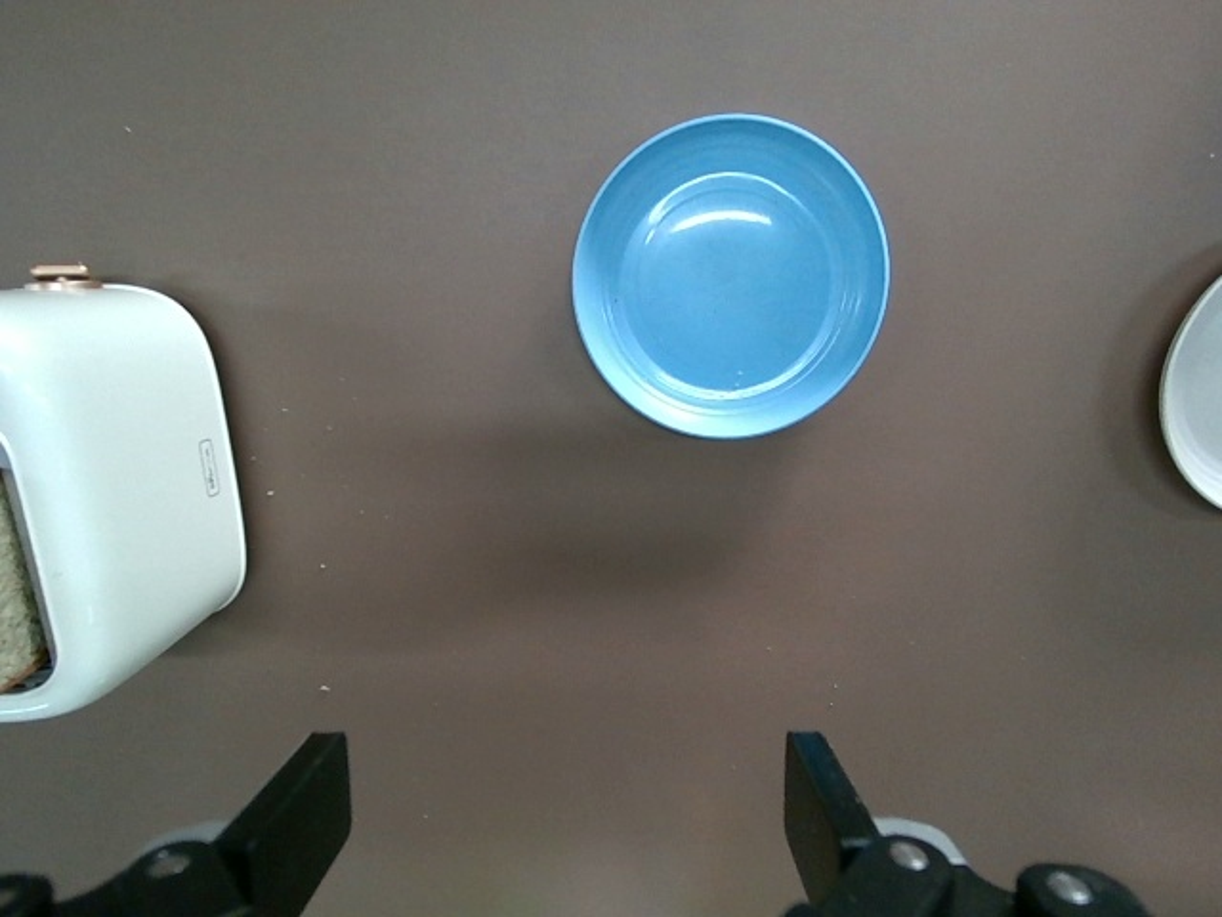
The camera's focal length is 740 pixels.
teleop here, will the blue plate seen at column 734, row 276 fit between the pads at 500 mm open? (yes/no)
yes

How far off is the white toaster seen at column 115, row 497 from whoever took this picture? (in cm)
Looks like 39.2 cm.

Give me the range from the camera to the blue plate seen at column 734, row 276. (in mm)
Approximately 482 mm.

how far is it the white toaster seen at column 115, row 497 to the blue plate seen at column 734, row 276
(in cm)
Straight line: 38.3 cm.

